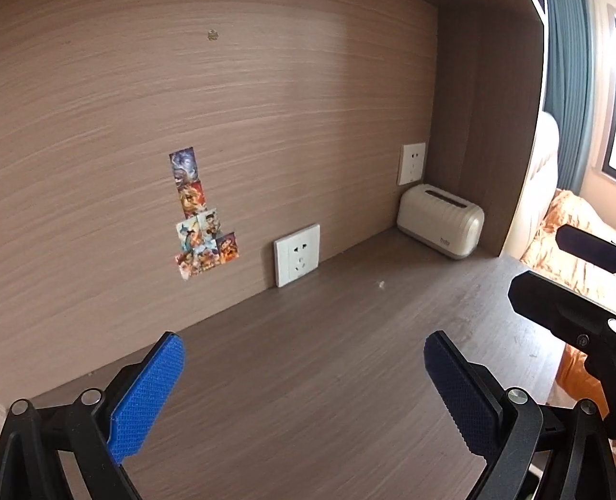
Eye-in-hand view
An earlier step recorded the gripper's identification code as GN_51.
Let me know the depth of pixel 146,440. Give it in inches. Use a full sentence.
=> The camera sees pixel 146,440 at a depth of 9.6 in.
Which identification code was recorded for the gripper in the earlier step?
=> GN_51
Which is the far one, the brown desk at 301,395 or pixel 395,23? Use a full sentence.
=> Of the brown desk at 301,395 and pixel 395,23, the more remote from the camera is pixel 395,23.
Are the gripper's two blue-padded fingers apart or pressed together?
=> Apart, with the gripper open
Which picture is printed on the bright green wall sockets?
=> The wall sockets are white rather than green, and no picture is visible on them.
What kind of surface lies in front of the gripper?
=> It is a brown desk surface with a wood-grain finish.
